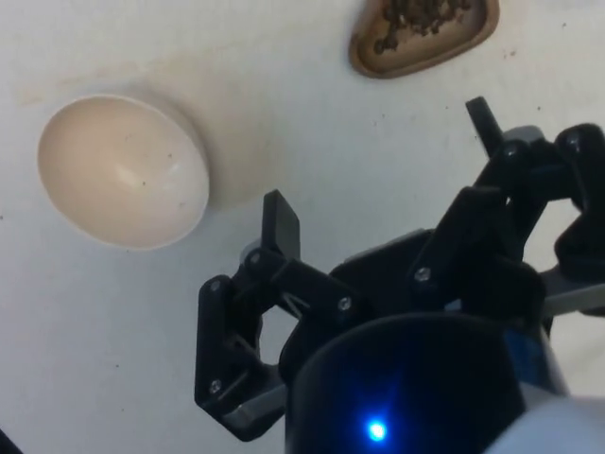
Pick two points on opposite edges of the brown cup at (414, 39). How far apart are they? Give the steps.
Physical span ≈ 8.5 cm
Opposite edges: (352, 39), (485, 39)
Span in the image = 485 - 352 = 133 px
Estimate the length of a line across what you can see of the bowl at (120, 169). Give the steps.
Physical span ≈ 11.8 cm
Opposite edges: (39, 172), (208, 172)
Span in the image = 208 - 39 = 169 px
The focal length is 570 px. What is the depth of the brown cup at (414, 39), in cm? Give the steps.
Distance from the camera = focal length × physical span / span in the image = 570 × 8.5 / 133 = 36.4 cm
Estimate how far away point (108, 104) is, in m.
0.39
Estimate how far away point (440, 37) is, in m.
0.38
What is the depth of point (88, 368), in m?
0.59
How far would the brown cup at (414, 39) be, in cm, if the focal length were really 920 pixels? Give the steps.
Distance from the camera = focal length × physical span / span in the image = 920 × 8.5 / 133 = 58.8 cm
